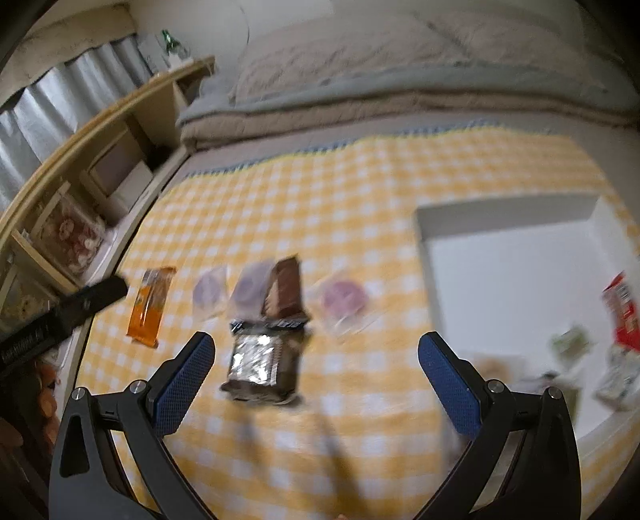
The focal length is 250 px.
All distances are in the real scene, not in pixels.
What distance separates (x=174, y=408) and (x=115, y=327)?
0.354m

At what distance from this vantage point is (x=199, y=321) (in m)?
0.276

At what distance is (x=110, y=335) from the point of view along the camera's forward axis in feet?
0.924

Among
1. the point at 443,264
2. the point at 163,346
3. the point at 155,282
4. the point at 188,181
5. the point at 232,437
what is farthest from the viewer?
the point at 188,181

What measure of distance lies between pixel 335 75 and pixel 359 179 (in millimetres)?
398

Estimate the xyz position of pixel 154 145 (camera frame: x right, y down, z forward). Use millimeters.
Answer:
(-647, -472, 758)

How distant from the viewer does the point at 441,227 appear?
0.772 ft

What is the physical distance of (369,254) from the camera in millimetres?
269

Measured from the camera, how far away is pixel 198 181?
474mm

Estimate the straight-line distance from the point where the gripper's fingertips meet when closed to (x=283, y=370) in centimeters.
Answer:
9.6

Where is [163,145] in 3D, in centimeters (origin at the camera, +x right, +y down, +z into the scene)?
(-59.7, -46.1, 75.9)

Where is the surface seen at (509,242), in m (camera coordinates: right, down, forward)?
(0.217, -0.023, 0.213)

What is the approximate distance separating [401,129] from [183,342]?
55.5 cm

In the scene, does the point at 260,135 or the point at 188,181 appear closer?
the point at 188,181

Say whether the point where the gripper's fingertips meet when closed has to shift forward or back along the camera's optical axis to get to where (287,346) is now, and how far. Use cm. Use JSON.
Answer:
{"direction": "forward", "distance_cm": 8.6}

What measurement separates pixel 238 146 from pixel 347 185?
0.421 metres

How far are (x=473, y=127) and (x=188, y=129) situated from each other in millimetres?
739

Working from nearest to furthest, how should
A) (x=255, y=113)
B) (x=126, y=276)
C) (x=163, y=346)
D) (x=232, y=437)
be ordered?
(x=232, y=437)
(x=163, y=346)
(x=126, y=276)
(x=255, y=113)

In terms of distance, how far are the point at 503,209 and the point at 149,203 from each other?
2.355 ft

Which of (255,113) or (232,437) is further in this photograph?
(255,113)

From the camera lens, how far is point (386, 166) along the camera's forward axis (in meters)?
0.341

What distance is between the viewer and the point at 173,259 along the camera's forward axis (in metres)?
0.359

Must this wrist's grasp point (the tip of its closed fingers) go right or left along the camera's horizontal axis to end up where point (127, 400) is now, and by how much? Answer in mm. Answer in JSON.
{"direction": "left", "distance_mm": 62}

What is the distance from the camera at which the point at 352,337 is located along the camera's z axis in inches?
8.68

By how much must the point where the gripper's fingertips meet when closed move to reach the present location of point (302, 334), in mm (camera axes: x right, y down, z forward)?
(-13, 33, 104)

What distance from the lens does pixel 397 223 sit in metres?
0.278

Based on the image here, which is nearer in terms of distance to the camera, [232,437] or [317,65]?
[232,437]
